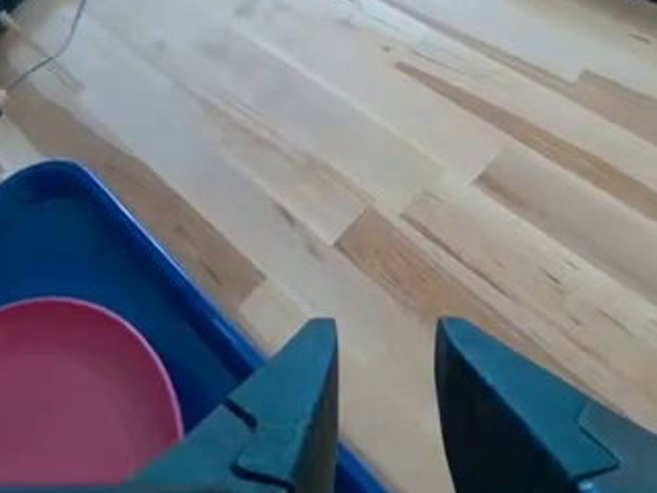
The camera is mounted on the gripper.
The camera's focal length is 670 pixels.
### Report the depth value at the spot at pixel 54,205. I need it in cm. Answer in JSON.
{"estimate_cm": 54.6}

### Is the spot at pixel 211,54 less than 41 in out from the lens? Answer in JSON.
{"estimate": true}

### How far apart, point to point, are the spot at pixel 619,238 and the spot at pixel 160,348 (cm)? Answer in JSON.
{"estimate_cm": 30.1}

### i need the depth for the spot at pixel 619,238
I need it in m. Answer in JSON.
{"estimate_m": 0.390}

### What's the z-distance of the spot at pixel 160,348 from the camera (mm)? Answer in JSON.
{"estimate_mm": 455}

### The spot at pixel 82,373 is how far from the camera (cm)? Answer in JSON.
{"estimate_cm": 45.5}

